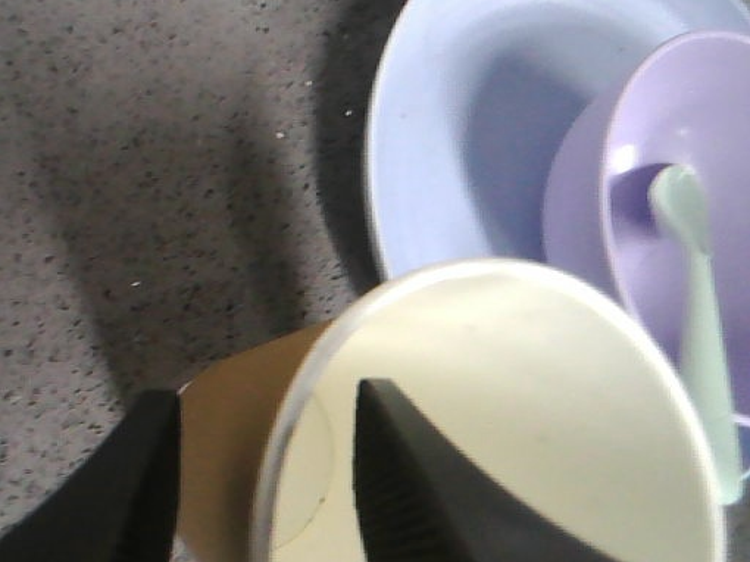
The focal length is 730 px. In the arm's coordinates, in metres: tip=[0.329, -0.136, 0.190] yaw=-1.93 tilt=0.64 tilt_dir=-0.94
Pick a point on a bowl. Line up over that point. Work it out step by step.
Bowl: pixel (681, 111)
Going straight down, the gripper lands at: (258, 423)
Offset right in the image ≈ 0.211 m
Offset up in the image ≈ 0.107 m
Image right, in the arm's axes = (cos(yaw), sin(yaw)) = (cos(-1.93), sin(-1.93)) = (-0.352, -0.936)
Image up, in the arm's axes = (-sin(yaw), cos(yaw)) = (0.936, -0.352)
Move = offset right * image right + offset up * image up = 0.211 * (-0.352, -0.936) + 0.107 * (0.936, -0.352) = (0.026, -0.235) m
New position = tip + move = (0.329, -0.136) + (0.026, -0.235) = (0.355, -0.371) m
Distance to move = sqrt(0.026^2 + (-0.235)^2) = 0.236 m
Already lined up (within 0.02 m)? 0.236 >= 0.02, so no
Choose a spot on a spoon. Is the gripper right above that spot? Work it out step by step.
Spoon: pixel (678, 196)
Going straight down, the gripper lands at: (258, 423)
Offset right in the image ≈ 0.214 m
Offset up in the image ≈ 0.074 m
Image right, in the arm's axes = (cos(yaw), sin(yaw)) = (cos(-1.93), sin(-1.93)) = (-0.352, -0.936)
Image up, in the arm's axes = (-sin(yaw), cos(yaw)) = (0.936, -0.352)
Move = offset right * image right + offset up * image up = 0.214 * (-0.352, -0.936) + 0.074 * (0.936, -0.352) = (-0.006, -0.226) m
New position = tip + move = (0.329, -0.136) + (-0.006, -0.226) = (0.323, -0.362) m
Distance to move = sqrt((-0.006)^2 + (-0.226)^2) = 0.226 m
Lined up (within 0.02 m)? 0.226 >= 0.02, so no
